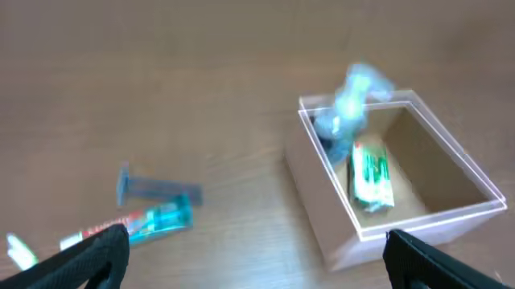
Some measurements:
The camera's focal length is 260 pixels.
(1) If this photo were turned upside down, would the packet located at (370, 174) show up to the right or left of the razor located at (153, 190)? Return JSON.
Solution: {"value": "left"}
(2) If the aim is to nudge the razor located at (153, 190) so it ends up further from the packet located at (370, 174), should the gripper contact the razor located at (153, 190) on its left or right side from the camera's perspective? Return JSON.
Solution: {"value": "right"}
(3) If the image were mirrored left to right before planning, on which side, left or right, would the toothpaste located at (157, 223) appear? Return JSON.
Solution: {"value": "right"}
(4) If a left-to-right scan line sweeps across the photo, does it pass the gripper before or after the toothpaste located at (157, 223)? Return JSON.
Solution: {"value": "after"}
